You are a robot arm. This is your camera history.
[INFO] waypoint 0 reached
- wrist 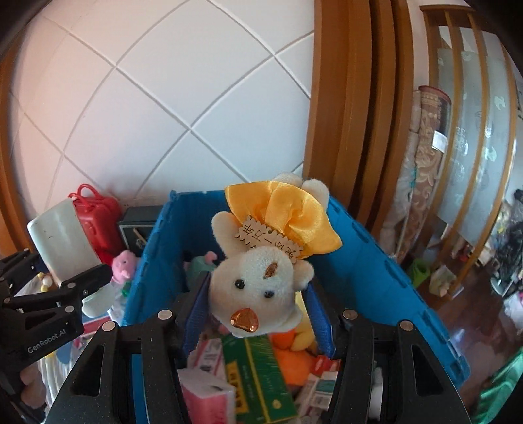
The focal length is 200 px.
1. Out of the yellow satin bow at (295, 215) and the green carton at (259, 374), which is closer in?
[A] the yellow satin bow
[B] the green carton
A
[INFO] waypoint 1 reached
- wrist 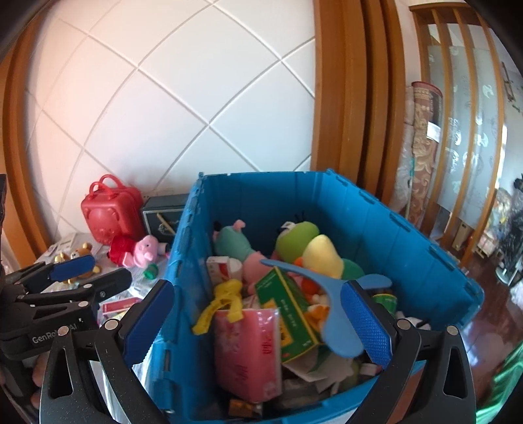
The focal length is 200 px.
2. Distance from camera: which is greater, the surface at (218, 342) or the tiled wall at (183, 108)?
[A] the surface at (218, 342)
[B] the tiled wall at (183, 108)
B
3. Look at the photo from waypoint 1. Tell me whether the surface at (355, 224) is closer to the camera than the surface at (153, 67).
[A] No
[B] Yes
B
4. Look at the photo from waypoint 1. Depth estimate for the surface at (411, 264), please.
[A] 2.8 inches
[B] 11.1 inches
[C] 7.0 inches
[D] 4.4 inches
B
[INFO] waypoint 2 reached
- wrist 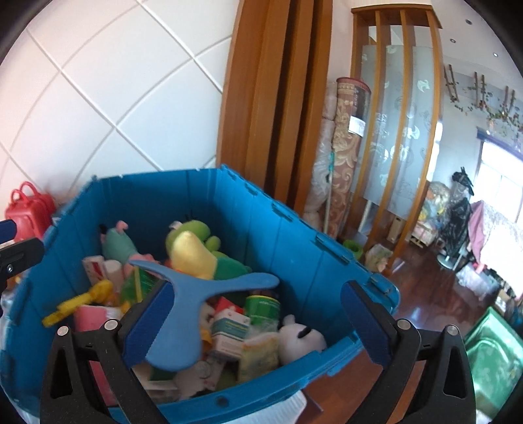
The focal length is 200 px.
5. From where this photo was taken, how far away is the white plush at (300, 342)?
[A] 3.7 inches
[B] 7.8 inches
B
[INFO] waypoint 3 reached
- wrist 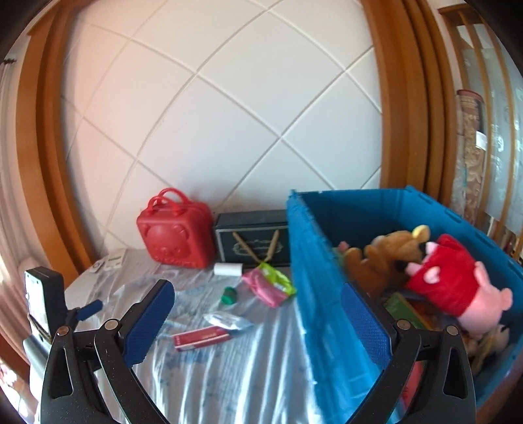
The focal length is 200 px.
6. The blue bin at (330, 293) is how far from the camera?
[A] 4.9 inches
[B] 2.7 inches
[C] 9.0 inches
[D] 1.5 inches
C
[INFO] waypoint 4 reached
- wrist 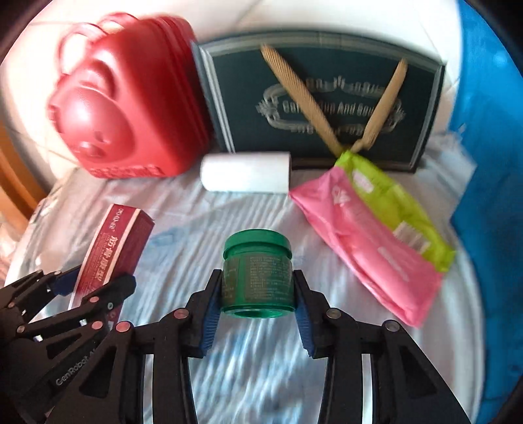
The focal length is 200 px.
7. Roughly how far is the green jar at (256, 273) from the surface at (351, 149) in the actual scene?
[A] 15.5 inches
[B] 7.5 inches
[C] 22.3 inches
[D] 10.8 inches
B
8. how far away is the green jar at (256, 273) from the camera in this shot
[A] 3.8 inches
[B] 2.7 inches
A
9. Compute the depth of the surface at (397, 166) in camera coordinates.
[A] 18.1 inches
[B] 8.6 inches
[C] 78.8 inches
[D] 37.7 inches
B
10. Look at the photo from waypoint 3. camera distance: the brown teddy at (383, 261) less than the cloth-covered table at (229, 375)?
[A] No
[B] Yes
B
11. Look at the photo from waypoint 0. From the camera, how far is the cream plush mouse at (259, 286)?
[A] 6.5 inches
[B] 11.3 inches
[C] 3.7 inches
C
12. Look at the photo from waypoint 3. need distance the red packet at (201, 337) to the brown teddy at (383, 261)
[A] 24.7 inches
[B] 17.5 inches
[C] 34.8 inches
B
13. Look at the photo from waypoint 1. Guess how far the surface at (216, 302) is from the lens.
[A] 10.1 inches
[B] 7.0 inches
A
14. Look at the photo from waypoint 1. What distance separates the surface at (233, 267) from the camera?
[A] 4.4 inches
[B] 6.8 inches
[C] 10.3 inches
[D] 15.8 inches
D
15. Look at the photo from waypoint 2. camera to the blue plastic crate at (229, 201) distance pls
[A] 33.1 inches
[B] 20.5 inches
B
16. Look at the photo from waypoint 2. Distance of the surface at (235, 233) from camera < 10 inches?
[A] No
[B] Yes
A
